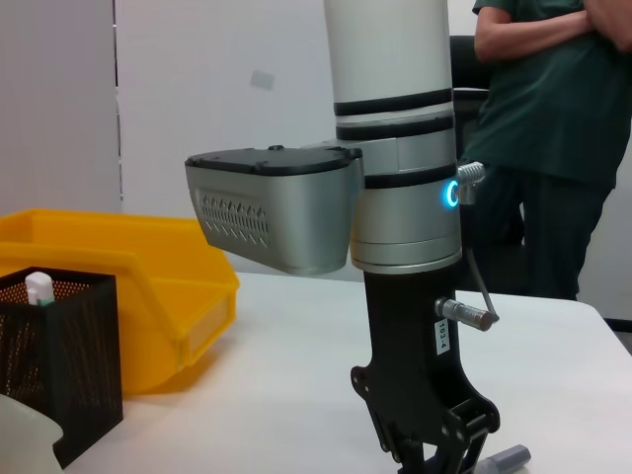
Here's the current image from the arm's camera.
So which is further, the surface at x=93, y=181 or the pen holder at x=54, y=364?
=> That's the surface at x=93, y=181.
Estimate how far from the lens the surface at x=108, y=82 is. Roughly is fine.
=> 79 cm.
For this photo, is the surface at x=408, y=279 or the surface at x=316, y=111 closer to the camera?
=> The surface at x=408, y=279 is nearer.
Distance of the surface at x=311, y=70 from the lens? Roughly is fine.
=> The depth is 79 cm.
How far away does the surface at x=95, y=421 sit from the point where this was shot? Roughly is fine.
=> Its depth is about 41 cm.
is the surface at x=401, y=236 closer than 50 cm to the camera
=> yes
